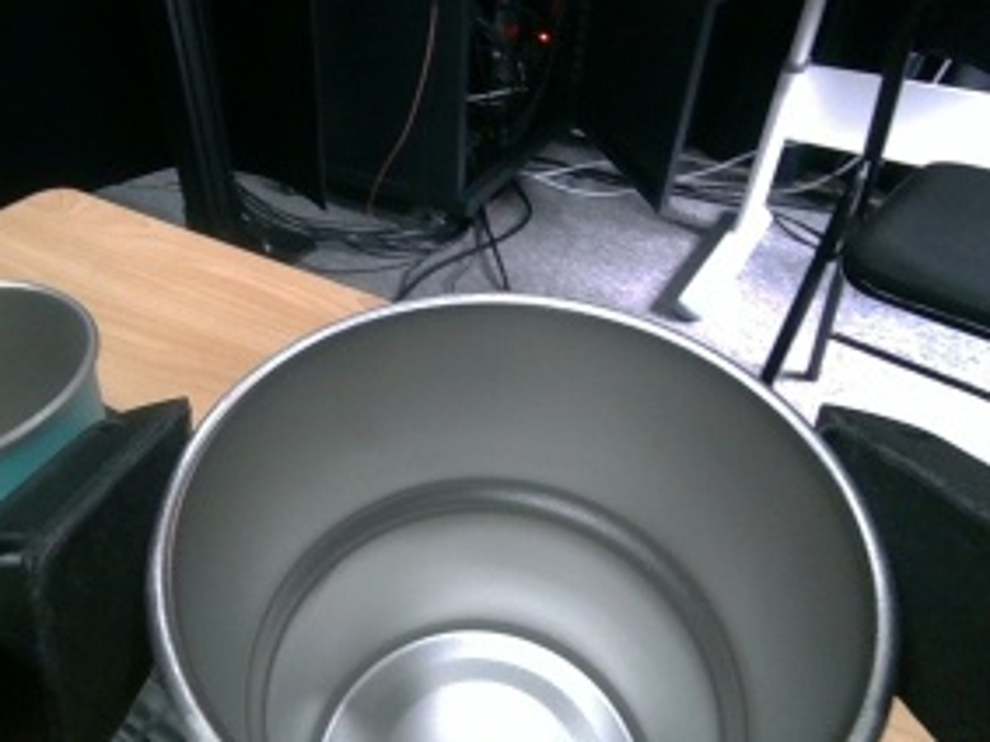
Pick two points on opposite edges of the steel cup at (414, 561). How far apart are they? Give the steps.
Real size ≈ 7.3 cm
Edge pixels: (152, 561), (883, 561)
Size in the image = 883 − 152 = 731 px
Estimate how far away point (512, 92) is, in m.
1.895
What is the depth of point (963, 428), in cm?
129.3
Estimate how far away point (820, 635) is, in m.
0.082
